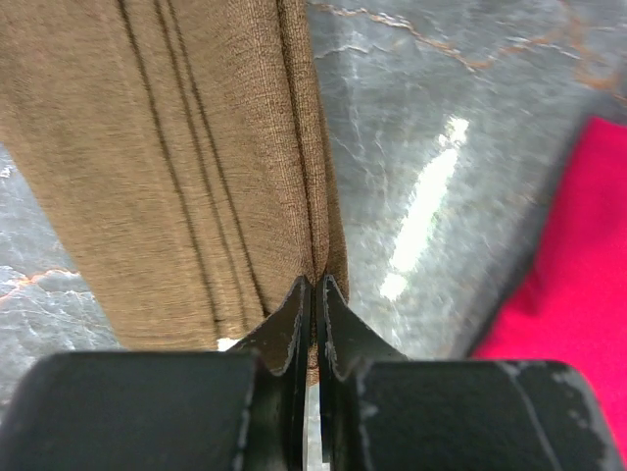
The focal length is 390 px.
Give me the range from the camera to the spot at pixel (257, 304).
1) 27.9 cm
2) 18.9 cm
2
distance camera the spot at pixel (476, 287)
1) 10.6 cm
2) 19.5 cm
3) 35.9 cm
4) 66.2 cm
2
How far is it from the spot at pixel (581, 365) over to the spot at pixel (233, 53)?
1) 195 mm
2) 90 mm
1
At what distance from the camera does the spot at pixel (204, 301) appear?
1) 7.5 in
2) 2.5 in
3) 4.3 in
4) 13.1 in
1
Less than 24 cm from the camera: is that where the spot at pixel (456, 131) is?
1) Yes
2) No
1
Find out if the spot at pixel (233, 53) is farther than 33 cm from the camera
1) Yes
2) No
2
